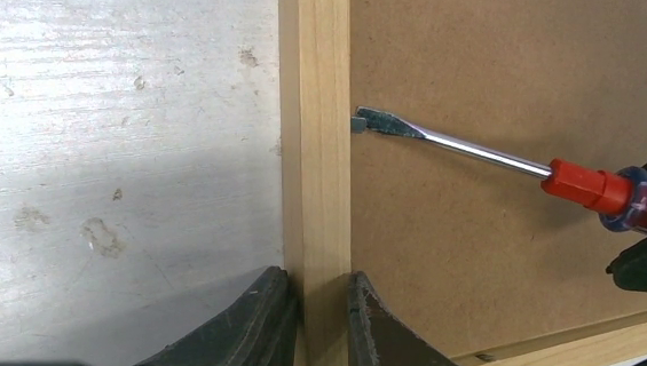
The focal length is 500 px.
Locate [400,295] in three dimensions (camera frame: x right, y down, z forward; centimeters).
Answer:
(2.6, 3.8, 16.2)

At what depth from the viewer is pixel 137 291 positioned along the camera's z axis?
13.3cm

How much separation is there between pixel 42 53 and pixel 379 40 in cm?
9.1

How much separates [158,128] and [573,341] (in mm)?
170

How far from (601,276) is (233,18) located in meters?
0.177

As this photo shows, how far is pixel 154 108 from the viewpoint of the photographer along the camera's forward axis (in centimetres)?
13.2

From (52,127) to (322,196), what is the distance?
69 millimetres

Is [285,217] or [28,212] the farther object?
[285,217]

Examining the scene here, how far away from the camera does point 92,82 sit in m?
0.126

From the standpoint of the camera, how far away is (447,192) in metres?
0.167

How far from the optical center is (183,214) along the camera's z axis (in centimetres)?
13.7

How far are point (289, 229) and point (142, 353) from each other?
0.053 m

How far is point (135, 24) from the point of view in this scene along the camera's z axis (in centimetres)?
12.9

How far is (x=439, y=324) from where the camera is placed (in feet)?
0.556

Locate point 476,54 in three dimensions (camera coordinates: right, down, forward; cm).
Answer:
(5.2, -4.3, 16.9)

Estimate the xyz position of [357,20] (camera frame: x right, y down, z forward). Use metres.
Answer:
(0.010, -0.048, 0.151)

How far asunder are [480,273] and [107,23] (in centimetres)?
14.1

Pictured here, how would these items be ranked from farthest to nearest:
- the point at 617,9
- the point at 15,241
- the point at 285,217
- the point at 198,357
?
the point at 617,9
the point at 285,217
the point at 15,241
the point at 198,357

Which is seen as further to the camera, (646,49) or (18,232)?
(646,49)

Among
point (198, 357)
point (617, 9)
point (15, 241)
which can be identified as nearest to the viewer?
point (198, 357)

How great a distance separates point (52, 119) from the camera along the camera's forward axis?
12.2cm

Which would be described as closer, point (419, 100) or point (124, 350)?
point (124, 350)

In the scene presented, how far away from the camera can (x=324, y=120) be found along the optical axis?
136 mm
